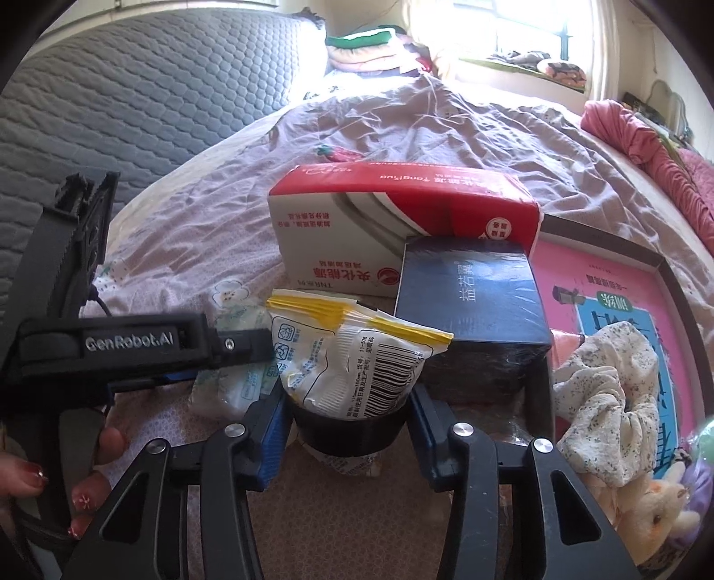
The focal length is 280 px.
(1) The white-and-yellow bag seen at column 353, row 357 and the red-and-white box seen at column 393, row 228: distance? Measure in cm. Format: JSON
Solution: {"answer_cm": 10.0}
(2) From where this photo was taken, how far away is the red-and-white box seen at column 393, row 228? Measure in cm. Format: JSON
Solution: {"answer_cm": 16.2}
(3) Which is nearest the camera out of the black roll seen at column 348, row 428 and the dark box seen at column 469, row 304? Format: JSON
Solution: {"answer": "black roll"}
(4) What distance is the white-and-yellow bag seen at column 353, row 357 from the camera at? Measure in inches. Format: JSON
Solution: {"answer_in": 3.5}
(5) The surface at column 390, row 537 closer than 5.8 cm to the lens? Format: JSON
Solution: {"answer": false}
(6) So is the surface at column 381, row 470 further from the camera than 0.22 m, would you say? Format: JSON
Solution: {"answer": false}
